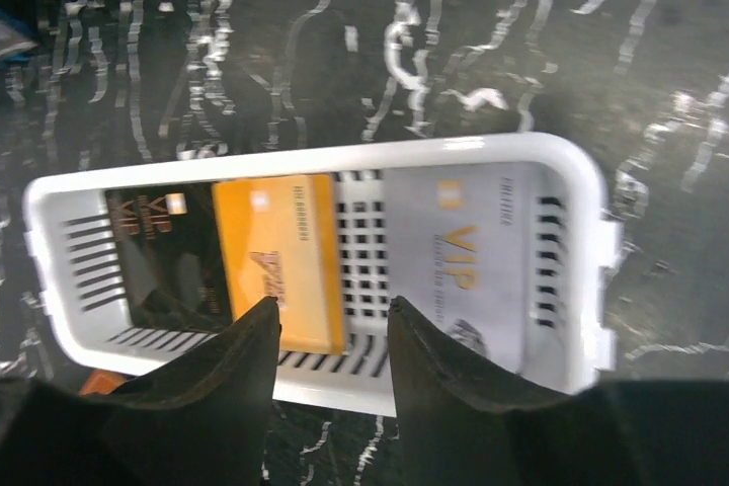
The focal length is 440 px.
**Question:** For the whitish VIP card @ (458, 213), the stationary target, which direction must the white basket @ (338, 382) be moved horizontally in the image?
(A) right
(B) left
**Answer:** A

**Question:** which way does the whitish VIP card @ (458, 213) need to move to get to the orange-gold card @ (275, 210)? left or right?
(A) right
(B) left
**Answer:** B

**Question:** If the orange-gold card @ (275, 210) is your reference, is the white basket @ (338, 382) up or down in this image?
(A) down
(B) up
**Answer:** A

